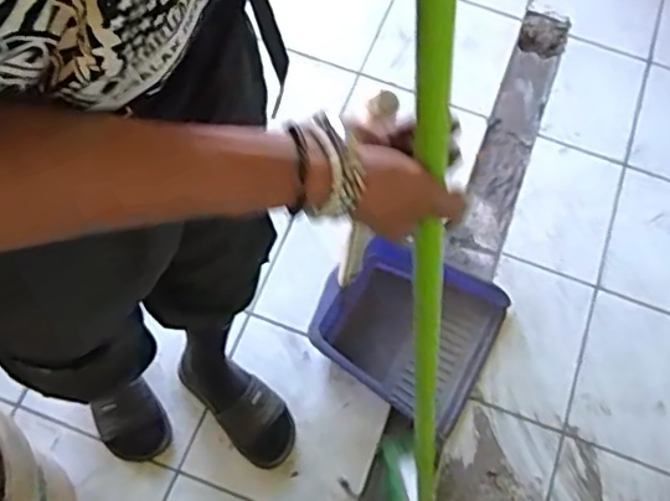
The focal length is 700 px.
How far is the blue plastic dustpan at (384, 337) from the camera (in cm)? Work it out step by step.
Opposite edges: (322, 290), (482, 369)
True span ≈ 32.4 cm
Span in the image = √((482 − 322)² + (369 − 290)²) = 178 px
Depth = focal length × true span / span in the image = 700 × 32.4 / 178 = 127.4 cm
